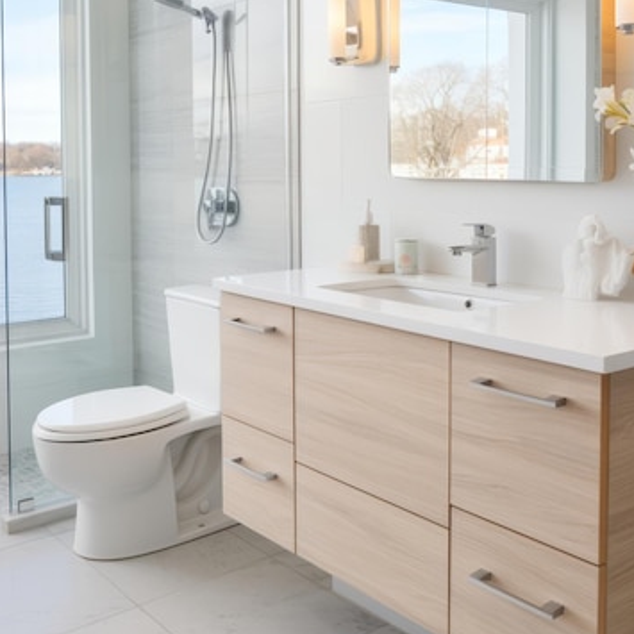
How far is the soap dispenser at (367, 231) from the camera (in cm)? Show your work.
Opposite edges: (368, 200), (369, 263)
Physical size ≈ 18.0 cm
Apparent size = sqrt((369 - 368)^2 + (263 - 200)^2) = 63 px
Focal length ≈ 910 px
Depth = focal length * physical size / apparent size = 910 * 18.0 / 63 = 260.0 cm
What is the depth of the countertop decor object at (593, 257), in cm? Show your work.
Opposite edges: (593, 214), (593, 300)
Physical size ≈ 18.6 cm
Apparent size = 300 - 214 = 86 px
Depth = focal length * physical size / apparent size = 910 * 18.6 / 86 = 196.8 cm
